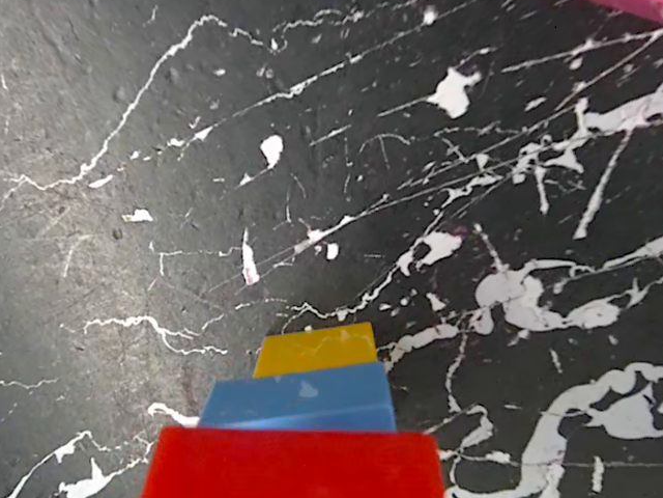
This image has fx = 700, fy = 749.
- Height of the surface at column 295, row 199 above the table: 0.00 m.
